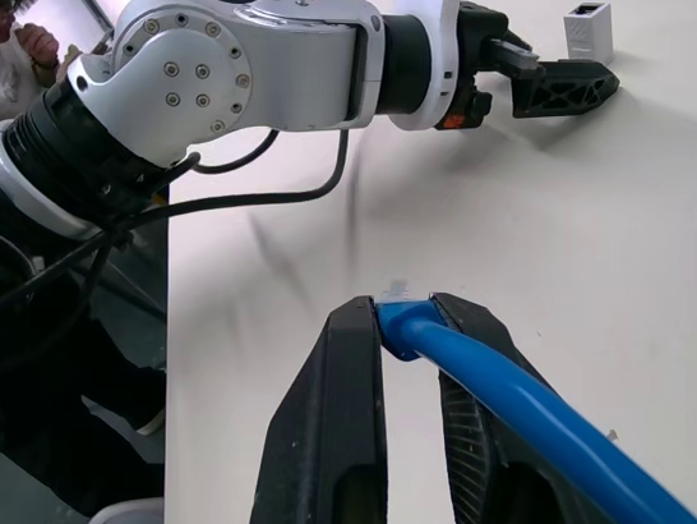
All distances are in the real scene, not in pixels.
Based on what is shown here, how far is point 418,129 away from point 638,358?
15.9 cm

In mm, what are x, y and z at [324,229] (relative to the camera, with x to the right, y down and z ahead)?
(-14, -19, 306)

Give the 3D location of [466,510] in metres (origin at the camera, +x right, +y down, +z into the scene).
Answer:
(0.016, 0.034, 0.068)

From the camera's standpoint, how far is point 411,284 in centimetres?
24.5

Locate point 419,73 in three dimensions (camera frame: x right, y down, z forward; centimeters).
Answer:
(3.5, -9.3, 25.1)

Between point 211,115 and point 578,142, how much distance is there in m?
0.184

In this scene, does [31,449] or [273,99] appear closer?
[273,99]

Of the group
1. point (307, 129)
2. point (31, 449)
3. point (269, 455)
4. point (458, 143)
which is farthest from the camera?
point (31, 449)

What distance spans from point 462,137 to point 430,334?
25.4 centimetres

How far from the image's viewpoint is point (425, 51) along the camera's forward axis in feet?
0.816

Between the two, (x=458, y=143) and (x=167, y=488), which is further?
(x=458, y=143)

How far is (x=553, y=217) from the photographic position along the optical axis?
0.235 meters

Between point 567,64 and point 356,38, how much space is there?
0.366ft

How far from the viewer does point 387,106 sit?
264 millimetres

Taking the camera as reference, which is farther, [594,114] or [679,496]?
[594,114]

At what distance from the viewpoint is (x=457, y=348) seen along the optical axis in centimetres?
6.9

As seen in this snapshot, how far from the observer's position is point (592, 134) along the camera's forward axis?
0.262 m

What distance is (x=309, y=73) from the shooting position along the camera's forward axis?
232 mm

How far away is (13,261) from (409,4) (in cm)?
23.0

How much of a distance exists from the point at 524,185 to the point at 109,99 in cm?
19.6

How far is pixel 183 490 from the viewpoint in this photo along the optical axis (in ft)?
0.725

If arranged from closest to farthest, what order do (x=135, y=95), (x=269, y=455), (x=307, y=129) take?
(x=269, y=455)
(x=135, y=95)
(x=307, y=129)

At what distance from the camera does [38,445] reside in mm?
904
